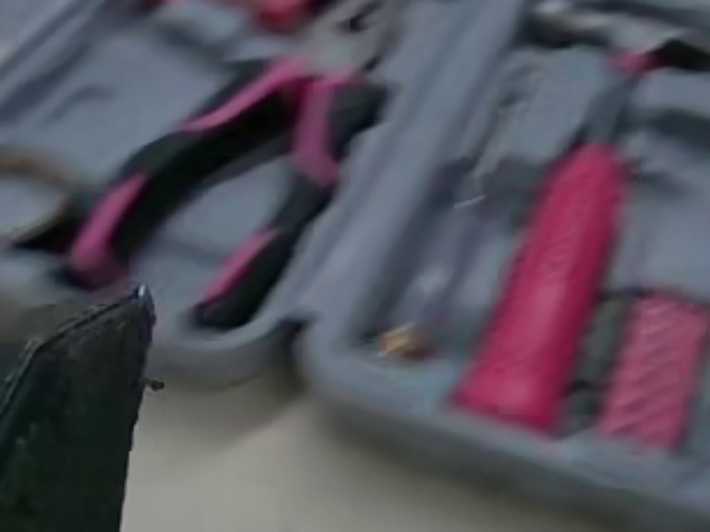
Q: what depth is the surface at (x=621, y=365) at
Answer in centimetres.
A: 19.5 centimetres
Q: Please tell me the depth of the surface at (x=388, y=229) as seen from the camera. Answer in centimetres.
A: 23.4 centimetres
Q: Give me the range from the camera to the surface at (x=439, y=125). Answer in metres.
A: 0.268 metres
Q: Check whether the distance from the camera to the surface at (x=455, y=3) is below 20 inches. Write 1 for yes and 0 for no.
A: 1
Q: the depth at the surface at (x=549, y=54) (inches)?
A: 12.0 inches
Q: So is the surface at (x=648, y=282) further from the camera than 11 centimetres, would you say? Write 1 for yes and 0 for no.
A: 1
